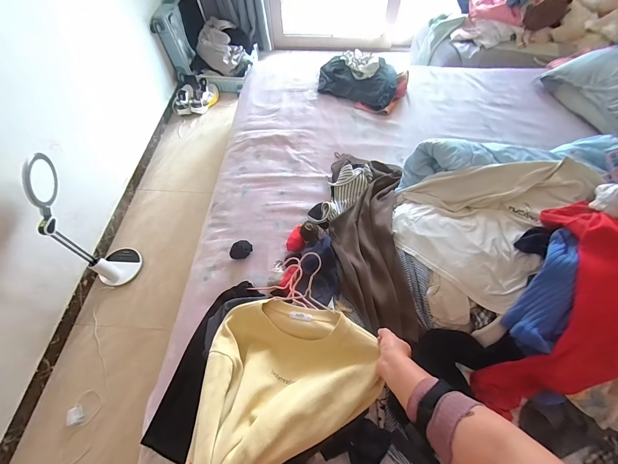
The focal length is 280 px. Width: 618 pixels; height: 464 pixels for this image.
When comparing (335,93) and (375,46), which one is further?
(375,46)

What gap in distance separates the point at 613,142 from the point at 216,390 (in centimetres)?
126.7

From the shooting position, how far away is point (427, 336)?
73.8 centimetres

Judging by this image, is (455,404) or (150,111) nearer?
(455,404)

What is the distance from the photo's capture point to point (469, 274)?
0.70 metres

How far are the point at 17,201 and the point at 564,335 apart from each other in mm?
1678

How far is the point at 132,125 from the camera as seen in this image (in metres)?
1.56

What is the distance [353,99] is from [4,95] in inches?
50.18

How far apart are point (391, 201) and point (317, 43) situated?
74.77 inches

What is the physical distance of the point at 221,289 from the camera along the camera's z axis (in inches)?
34.41

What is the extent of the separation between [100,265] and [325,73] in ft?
4.43

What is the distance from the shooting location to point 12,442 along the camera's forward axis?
1.03 m

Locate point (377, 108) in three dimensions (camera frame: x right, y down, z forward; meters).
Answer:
(0.298, -0.534, 1.235)

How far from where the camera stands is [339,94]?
1.30 metres

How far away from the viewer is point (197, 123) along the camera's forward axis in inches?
72.66

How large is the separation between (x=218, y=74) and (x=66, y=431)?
203.8 centimetres

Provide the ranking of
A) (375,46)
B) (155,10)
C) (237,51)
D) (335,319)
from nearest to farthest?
(335,319), (155,10), (237,51), (375,46)

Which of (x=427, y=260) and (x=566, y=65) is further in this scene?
(x=566, y=65)

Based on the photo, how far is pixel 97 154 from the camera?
4.381 feet

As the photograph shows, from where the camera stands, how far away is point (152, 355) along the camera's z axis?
1356 mm

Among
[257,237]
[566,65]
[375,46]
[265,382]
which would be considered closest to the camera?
[265,382]

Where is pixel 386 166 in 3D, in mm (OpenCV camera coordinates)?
(280, -236, 1032)

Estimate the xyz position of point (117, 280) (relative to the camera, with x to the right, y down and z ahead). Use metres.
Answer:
(-0.890, 0.225, 1.319)
